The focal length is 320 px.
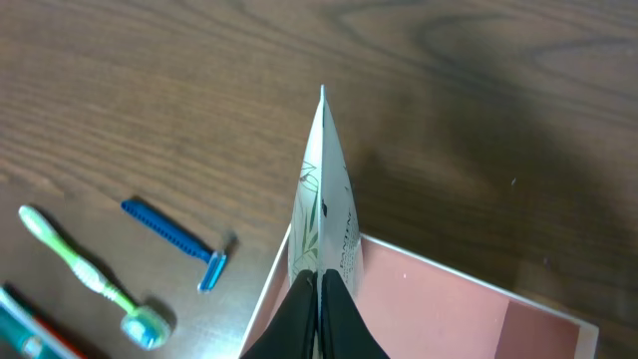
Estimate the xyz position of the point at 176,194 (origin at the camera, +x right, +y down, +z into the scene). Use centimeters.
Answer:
(-13.1, 1.6, 30.4)

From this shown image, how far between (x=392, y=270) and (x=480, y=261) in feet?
0.259

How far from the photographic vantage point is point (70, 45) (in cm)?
33.7

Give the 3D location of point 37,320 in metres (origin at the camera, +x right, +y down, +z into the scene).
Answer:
(-0.244, 0.125, 0.280)

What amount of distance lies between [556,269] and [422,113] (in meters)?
0.182

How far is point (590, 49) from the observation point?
31.7 centimetres

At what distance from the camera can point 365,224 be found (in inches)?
11.52

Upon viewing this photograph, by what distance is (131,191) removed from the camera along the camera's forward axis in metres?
0.305

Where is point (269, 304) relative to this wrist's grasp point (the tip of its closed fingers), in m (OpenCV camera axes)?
(-0.030, 0.049, 0.118)

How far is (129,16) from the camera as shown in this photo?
341 mm

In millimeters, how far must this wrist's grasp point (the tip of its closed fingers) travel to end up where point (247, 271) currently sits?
209

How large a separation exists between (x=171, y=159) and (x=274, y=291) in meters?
0.171

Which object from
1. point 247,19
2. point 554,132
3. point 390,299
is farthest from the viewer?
point 247,19

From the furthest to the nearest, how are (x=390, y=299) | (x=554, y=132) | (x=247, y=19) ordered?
1. (x=247, y=19)
2. (x=554, y=132)
3. (x=390, y=299)

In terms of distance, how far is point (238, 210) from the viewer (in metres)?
0.299

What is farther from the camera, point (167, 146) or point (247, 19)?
point (247, 19)

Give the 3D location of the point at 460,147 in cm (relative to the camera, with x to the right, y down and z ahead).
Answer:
(13.5, -2.9, 30.3)

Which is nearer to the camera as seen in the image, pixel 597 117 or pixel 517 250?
pixel 517 250

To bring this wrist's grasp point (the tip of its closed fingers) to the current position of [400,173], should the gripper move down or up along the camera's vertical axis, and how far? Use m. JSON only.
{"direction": "up", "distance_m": 0.040}

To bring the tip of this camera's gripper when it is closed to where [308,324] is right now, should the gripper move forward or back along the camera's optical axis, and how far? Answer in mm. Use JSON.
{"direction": "back", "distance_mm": 24}

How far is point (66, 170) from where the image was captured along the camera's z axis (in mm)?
312

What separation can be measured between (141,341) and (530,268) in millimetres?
337

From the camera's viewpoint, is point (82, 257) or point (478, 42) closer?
point (82, 257)

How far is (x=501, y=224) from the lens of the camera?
0.289 meters

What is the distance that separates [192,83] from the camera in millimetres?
324

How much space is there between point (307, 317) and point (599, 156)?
0.352 m

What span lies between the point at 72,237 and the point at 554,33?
50.9cm
